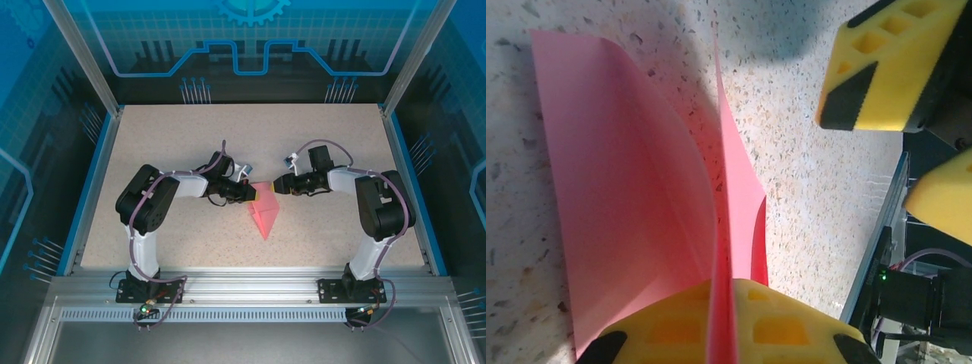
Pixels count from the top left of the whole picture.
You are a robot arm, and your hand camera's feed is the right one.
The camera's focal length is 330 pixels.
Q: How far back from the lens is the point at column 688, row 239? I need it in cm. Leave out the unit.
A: 11.9
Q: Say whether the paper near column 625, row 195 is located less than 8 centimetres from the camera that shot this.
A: No.
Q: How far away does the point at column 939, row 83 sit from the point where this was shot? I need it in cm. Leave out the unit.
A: 14.0
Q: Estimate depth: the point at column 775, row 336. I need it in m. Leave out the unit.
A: 0.071
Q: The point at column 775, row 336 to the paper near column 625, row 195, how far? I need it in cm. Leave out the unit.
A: 5.6
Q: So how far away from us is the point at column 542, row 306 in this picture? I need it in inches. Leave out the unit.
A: 3.2
